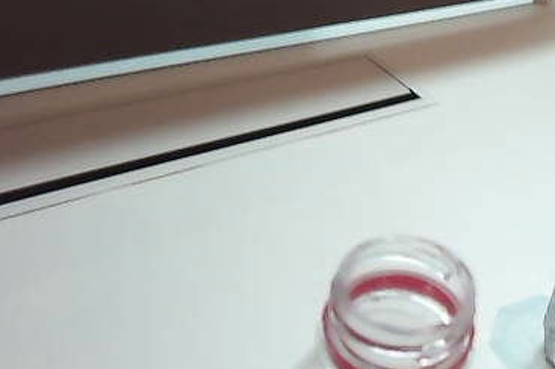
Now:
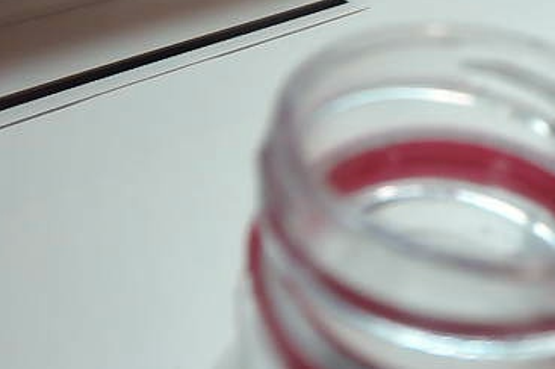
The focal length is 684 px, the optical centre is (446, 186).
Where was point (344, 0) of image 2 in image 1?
[417, 96]
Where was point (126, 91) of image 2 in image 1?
[237, 160]
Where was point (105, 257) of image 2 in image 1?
[209, 290]
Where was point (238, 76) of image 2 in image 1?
[324, 155]
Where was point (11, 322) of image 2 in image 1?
[139, 331]
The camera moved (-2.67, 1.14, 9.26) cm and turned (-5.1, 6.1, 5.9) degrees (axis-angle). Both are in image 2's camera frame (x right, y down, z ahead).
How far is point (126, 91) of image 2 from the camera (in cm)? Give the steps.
Same point in image 1: (237, 160)
Lens distortion: small
With the camera's turn undone = (237, 160) rotated by (5.1, -6.1, -5.9) degrees = (148, 123)
Shift in y = 123 − 91 = 32 px
Pixels from centre = 123 − 186 = -63 px
Depth = (focal length × move down − pixels from centre × move ahead) ÷ shift = (684 × 1.14 − (-63) × 9.26) ÷ 32 = (779.76 − (-583.38)) ÷ 32 = 1363.14 ÷ 32 = 42.6 cm
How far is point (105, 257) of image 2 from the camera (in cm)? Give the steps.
Same point in image 1: (209, 290)
Lens distortion: small
With the camera's turn undone = (209, 290) rotated by (5.1, -6.1, -5.9) degrees = (137, 260)
Shift in x = 137 − 105 = 32 px
Pixels from centre = 137 − 446 = -309 px
Depth = (focal length × move right − pixels from centre × move ahead) ÷ shift = (684 × (-2.67) − (-309) × 9.26) ÷ 32 = (-1826.28 − (-2861.34)) ÷ 32 = 1035.06 ÷ 32 = 32.3 cm
